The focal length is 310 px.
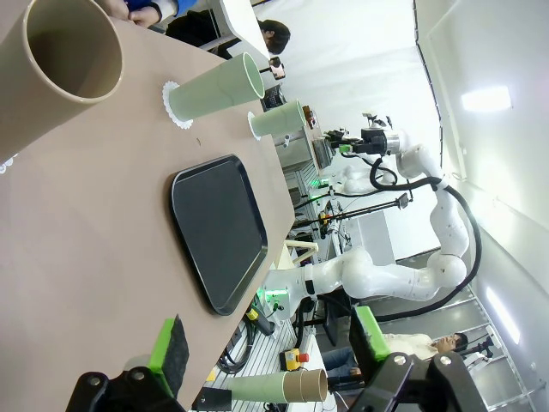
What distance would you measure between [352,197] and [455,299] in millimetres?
2539

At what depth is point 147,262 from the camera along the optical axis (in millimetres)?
385

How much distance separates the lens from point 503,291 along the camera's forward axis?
287.2 centimetres

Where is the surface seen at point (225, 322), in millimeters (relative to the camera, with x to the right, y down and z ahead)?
(-86, 202, 531)

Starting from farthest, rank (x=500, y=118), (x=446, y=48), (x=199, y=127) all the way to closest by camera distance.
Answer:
(x=446, y=48), (x=500, y=118), (x=199, y=127)

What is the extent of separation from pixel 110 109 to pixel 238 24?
99.5 cm

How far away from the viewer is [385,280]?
93.3 centimetres

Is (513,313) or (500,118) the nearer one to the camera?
(500,118)

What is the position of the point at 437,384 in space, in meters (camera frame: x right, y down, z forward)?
(0.050, 0.053, 0.075)

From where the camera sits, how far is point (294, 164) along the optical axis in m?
2.540

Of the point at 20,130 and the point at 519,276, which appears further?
the point at 519,276

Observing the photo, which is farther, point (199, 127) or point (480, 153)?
point (480, 153)

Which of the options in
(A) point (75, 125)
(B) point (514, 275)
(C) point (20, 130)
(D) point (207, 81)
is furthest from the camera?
(B) point (514, 275)

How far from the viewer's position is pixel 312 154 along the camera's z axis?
2252 mm

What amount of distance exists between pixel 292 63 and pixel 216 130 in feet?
8.446

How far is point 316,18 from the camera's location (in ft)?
8.642

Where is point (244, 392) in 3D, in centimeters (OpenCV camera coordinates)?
(-7.3, 46.8, 70.0)

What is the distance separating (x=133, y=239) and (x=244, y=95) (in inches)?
11.39

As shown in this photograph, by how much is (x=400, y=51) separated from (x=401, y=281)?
2.685m

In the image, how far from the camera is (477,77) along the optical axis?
96.72 inches

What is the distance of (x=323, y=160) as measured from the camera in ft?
7.795

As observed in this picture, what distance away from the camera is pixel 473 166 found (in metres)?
3.177

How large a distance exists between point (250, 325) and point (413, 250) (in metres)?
3.115
